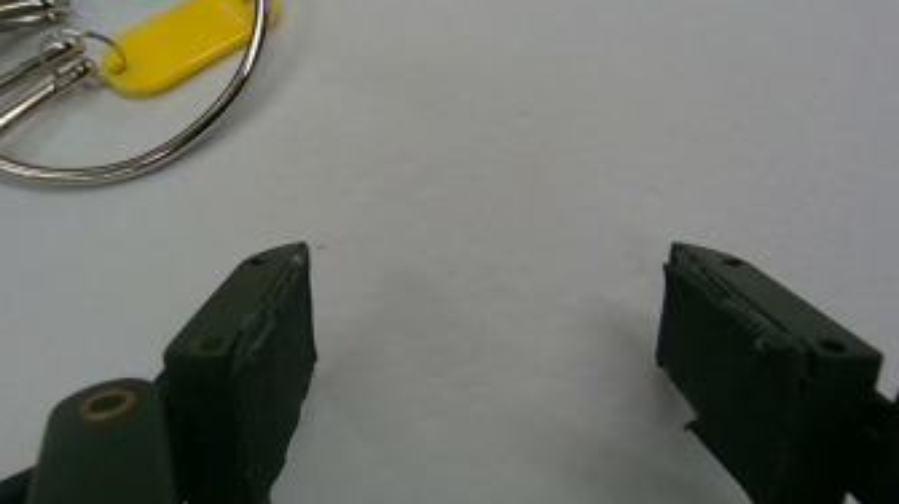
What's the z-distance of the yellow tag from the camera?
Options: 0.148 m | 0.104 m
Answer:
0.148 m
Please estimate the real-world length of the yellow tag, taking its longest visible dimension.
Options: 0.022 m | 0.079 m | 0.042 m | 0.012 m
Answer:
0.042 m
